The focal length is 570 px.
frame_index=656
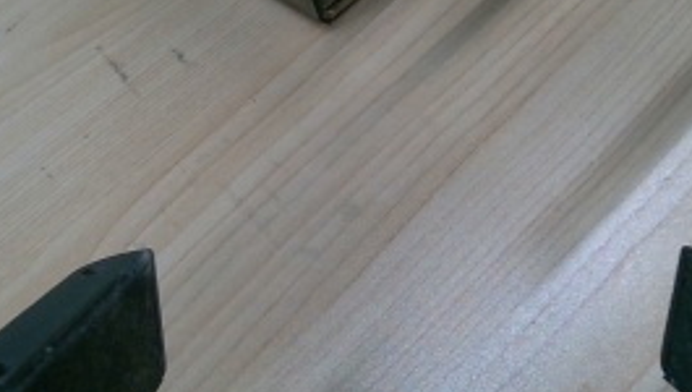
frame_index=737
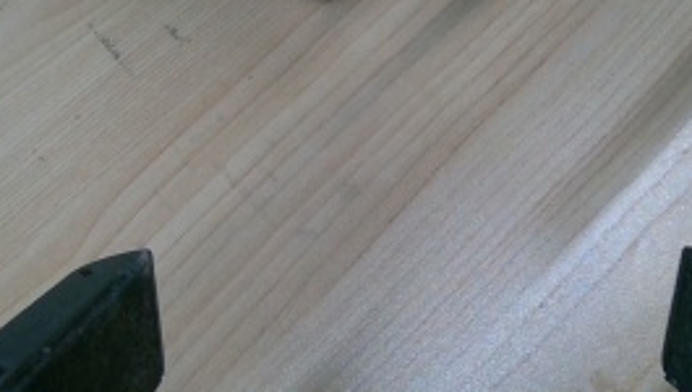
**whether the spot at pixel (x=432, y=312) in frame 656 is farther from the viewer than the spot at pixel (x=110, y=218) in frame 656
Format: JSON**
{"value": false}

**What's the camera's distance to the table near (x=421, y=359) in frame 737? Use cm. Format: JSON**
{"value_cm": 12.5}

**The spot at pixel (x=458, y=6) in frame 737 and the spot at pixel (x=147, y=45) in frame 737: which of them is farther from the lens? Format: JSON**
{"value": "spot at pixel (x=147, y=45) in frame 737"}

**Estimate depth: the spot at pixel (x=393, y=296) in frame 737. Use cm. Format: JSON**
{"value_cm": 13.4}

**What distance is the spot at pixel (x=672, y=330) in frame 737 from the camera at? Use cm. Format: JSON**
{"value_cm": 8.0}

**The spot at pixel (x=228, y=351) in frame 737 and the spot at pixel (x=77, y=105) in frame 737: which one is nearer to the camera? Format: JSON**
{"value": "spot at pixel (x=228, y=351) in frame 737"}

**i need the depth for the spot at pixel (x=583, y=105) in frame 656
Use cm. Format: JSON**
{"value_cm": 15.7}

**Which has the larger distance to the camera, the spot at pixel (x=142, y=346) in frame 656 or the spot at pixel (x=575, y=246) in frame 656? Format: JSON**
{"value": "spot at pixel (x=575, y=246) in frame 656"}

